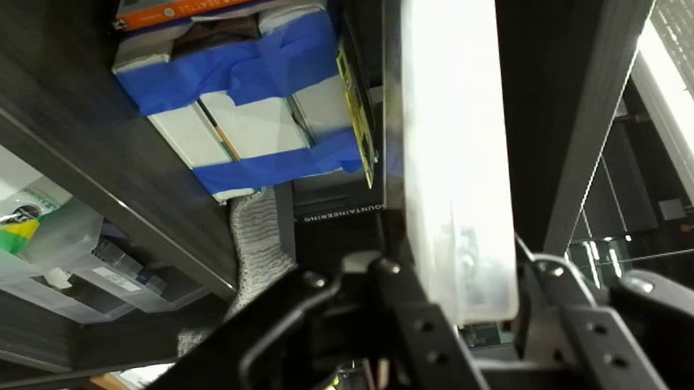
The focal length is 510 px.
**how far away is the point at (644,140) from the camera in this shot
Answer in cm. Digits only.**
557.7

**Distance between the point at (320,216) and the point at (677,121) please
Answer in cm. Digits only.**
526.5

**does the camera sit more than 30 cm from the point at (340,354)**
no

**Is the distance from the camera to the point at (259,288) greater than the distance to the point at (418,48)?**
yes

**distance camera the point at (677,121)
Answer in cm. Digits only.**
486.5

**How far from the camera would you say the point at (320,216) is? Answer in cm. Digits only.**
76.9

